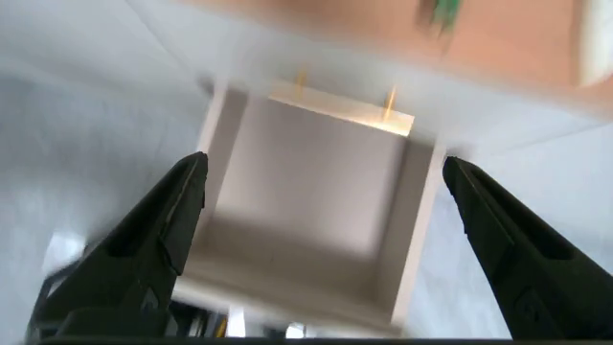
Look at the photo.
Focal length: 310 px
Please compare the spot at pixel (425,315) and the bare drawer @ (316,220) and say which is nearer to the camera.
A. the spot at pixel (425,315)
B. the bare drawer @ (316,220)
B.

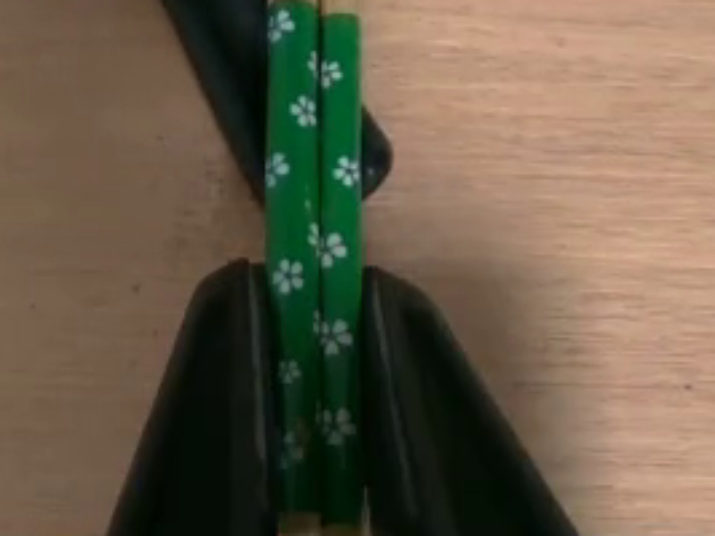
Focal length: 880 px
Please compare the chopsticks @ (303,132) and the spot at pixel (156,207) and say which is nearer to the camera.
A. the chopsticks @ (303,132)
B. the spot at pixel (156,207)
A.

